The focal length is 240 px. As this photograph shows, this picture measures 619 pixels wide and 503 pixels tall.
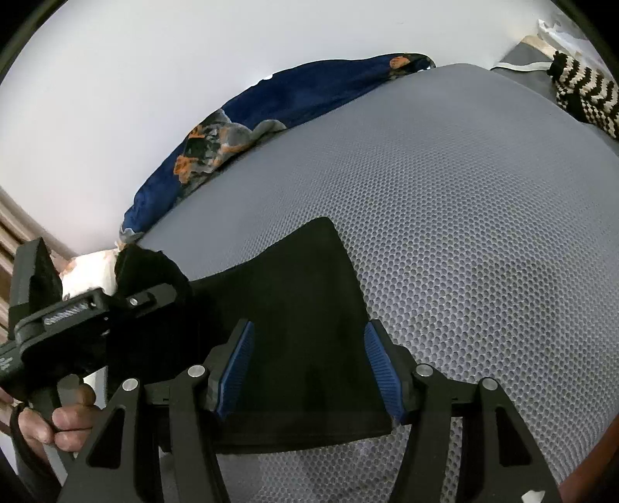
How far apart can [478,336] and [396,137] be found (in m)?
0.264

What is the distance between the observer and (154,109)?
0.427 m

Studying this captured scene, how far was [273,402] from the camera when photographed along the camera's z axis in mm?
170

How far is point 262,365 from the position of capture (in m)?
0.194

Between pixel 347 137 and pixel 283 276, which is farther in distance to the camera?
pixel 347 137

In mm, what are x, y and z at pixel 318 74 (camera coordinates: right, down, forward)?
(23, -394, 382)

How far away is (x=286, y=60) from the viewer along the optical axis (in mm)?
395

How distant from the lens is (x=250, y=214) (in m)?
0.342

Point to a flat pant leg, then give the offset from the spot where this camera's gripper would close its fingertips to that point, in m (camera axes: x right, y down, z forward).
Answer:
(302, 302), offset (-0.006, -0.002, 0.080)

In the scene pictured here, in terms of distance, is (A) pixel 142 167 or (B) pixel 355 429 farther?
(A) pixel 142 167

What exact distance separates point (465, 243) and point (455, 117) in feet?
0.714

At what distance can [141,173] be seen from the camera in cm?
56.0

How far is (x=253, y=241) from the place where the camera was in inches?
11.94

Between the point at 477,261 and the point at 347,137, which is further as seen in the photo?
the point at 347,137

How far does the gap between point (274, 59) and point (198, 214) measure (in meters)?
0.396

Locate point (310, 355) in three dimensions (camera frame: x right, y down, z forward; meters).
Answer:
(0.002, 0.073, 0.182)

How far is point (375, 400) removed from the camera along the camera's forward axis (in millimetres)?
142

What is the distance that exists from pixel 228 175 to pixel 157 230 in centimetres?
26.8
